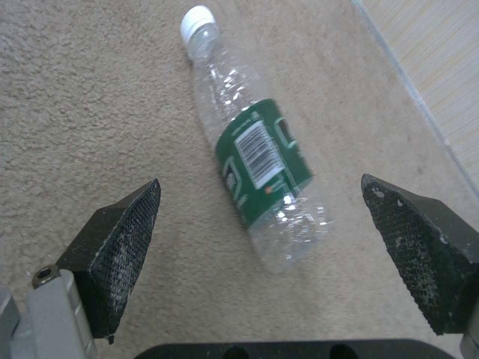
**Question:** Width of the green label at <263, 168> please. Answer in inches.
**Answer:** 2.3

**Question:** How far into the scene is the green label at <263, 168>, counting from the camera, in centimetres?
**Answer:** 16.7

